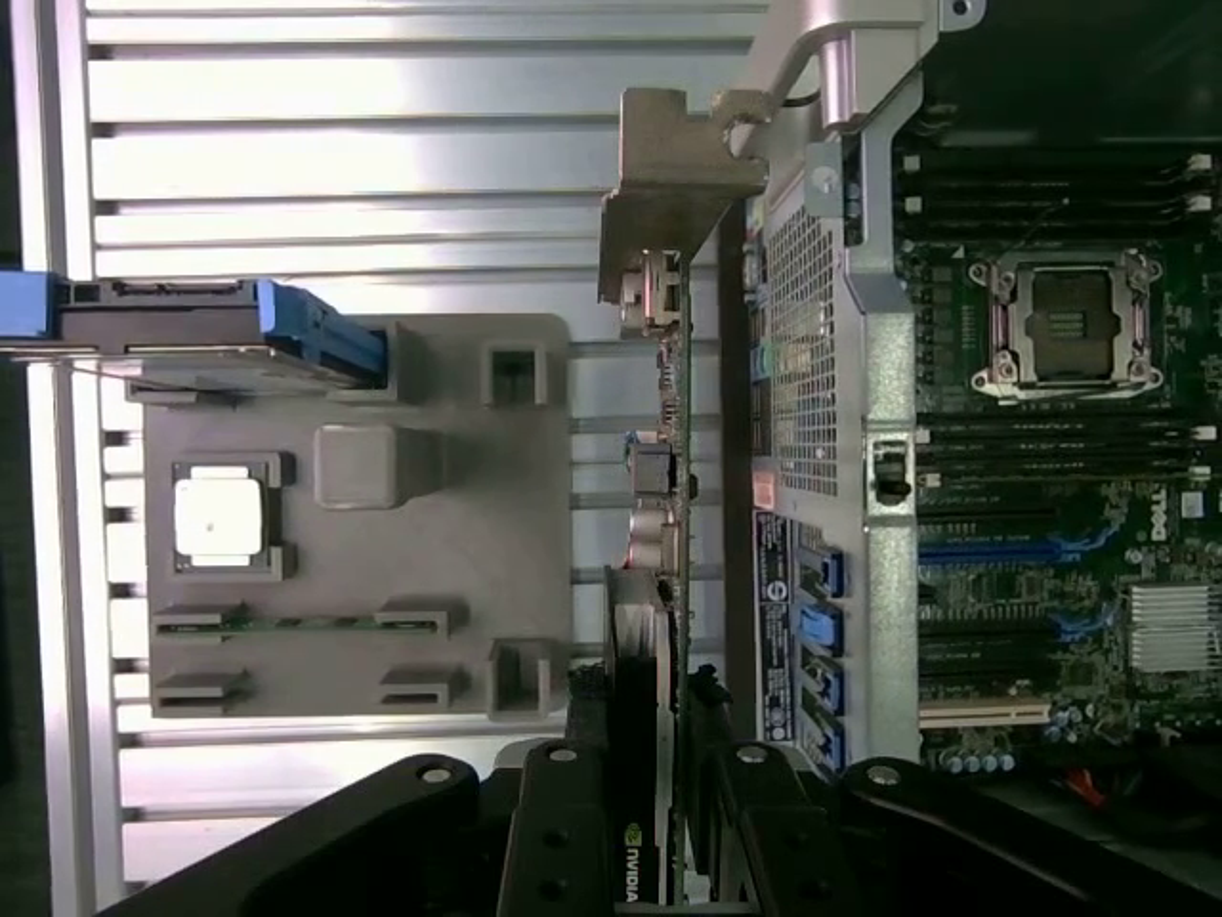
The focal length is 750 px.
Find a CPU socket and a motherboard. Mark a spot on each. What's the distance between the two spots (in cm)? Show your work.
CPU socket: pixel (1066, 310), depth ≈ 38.3 cm
Motherboard: pixel (1062, 272), depth ≈ 38.2 cm
Offset in the image plane ≈ 2.0 cm
Depth offset = 38.3 - 38.2 = 0.1 cm
Distance = sqrt(offset in the image plane^2 + depth offset^2) = sqrt(2.0^2 + 0.1^2) = 2.0 cm
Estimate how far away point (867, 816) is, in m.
0.095
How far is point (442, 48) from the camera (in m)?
0.391
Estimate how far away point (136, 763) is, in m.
0.396
